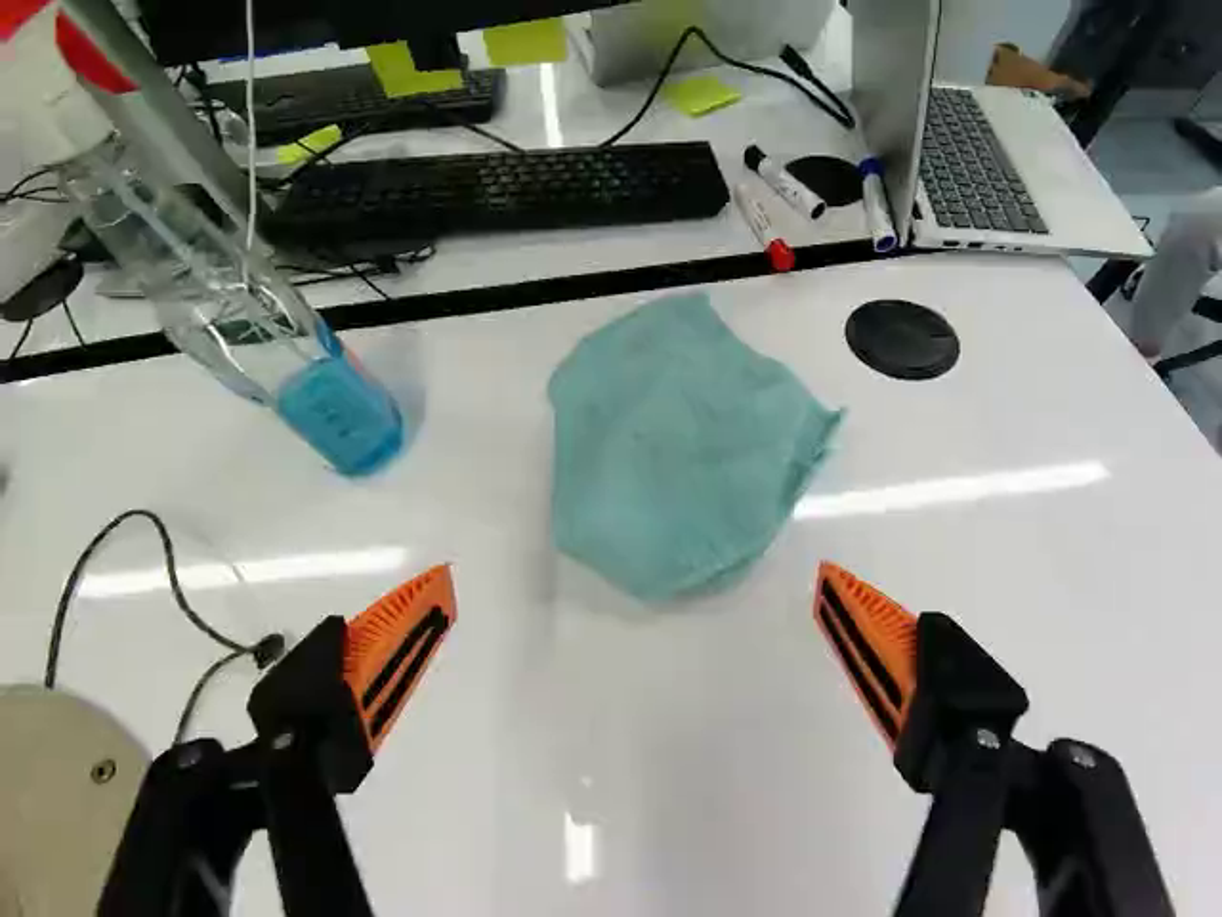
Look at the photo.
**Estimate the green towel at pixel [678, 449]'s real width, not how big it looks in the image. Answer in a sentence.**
In reality, the green towel at pixel [678, 449] is 20.9 centimeters wide.

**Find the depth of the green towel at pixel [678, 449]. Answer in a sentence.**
The depth of the green towel at pixel [678, 449] is 30.1 centimeters.

